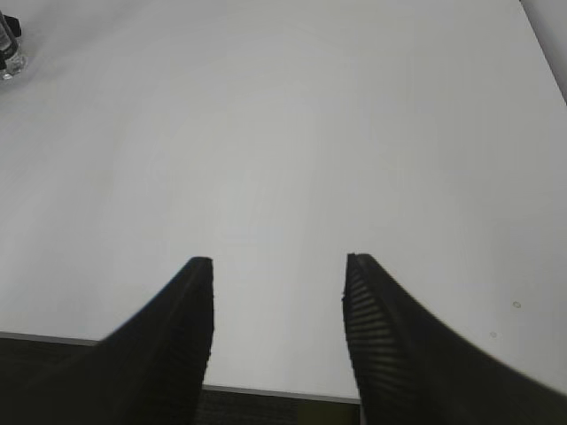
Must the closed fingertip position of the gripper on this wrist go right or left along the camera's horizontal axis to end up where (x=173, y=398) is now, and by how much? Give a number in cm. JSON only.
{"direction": "left", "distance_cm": 1.9}

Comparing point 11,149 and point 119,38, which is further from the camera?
point 119,38

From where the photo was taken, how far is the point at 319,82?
0.54 metres

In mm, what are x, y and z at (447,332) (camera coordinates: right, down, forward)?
(30, 25, 82)

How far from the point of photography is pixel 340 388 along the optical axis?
1.071 feet

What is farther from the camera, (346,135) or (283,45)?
(283,45)

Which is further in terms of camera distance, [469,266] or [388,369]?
[469,266]

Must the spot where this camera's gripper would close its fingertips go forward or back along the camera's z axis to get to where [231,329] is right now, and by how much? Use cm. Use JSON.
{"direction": "forward", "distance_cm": 22.8}

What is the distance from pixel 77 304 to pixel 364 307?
0.32 m

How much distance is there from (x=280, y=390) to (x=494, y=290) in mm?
202

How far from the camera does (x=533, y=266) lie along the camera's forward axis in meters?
0.39

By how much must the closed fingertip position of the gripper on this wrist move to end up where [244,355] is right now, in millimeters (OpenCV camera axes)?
(-31, 97, 216)

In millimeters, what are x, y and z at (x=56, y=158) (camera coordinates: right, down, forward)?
(-234, -38, 447)

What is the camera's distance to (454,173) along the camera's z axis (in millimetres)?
455

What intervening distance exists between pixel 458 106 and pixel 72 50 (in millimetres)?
482

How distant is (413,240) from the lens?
405 millimetres

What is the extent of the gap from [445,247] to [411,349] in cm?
35.0

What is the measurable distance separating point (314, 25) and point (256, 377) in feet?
1.56

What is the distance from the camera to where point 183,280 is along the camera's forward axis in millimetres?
101

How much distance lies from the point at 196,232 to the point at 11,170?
0.658 ft

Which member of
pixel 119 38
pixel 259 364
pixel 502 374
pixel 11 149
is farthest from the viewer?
pixel 119 38

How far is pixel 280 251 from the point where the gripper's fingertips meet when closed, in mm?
273

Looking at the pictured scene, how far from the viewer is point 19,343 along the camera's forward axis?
1.111 ft

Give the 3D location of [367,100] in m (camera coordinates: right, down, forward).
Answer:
(0.097, -0.115, 0.521)

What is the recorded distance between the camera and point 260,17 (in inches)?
24.26

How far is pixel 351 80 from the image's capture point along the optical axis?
54.2cm

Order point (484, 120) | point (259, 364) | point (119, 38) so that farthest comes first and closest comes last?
point (119, 38)
point (484, 120)
point (259, 364)
